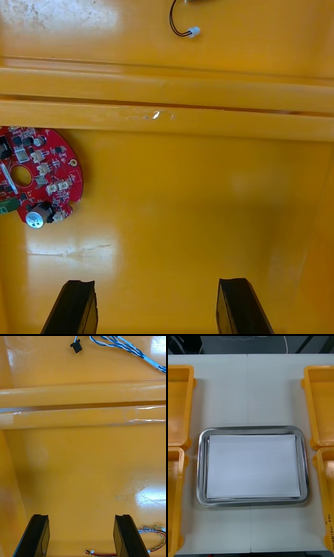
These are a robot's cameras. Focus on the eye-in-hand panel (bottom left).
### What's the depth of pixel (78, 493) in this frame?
23.1cm.

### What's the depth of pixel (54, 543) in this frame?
27.0cm.

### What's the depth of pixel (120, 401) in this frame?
12.3cm.

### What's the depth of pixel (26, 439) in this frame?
20.4cm.

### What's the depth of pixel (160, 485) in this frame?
22.4cm.

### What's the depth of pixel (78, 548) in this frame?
27.3cm.

